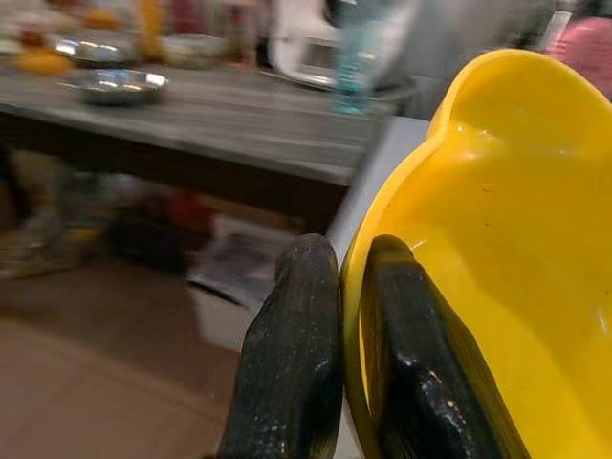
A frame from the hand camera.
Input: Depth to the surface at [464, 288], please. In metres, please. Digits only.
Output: 0.14
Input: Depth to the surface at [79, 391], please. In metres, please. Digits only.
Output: 0.94
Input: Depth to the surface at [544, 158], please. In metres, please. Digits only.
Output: 0.15
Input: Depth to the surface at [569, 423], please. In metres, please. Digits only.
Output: 0.13
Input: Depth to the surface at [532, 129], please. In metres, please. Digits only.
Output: 0.14
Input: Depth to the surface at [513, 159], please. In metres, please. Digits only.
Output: 0.15
